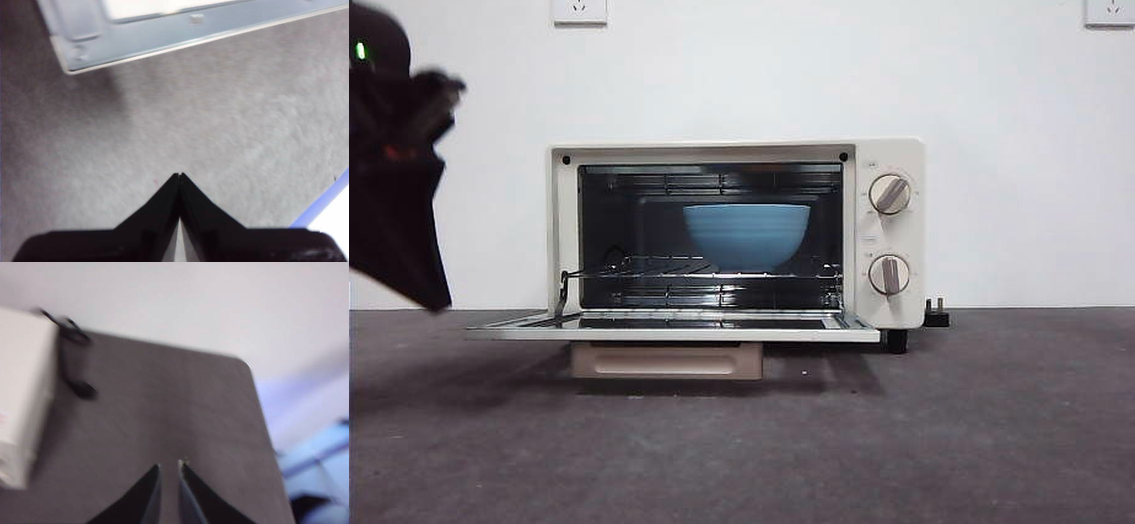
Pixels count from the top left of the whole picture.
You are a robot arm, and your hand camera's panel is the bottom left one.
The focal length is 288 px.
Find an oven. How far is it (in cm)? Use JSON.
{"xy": [2, 390], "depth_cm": 33.5}
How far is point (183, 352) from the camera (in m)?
0.786
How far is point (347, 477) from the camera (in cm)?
157.3
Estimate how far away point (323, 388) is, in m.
1.045
